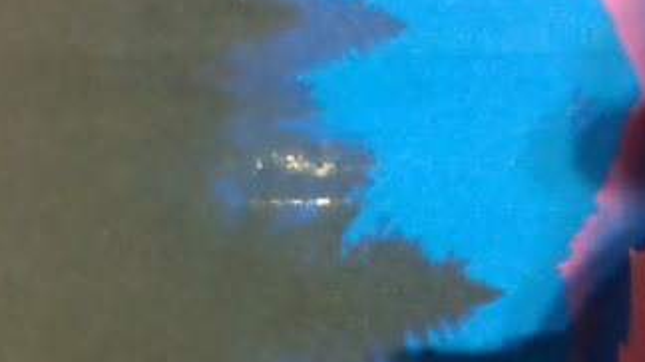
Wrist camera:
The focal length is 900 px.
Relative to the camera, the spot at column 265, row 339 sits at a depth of 29 centimetres.
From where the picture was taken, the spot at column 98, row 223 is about 29 centimetres away.
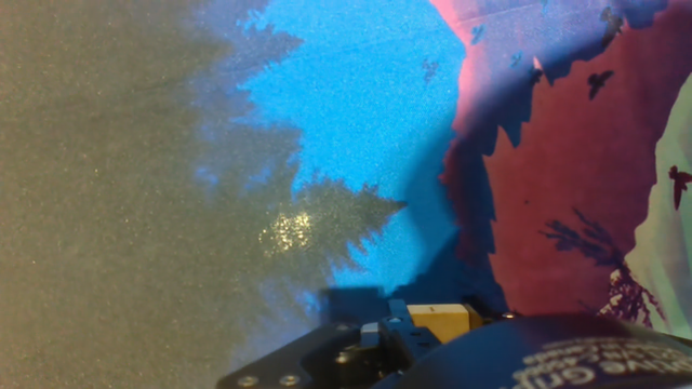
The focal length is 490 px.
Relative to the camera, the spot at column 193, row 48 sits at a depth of 23 centimetres.
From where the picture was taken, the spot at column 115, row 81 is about 23 centimetres away.
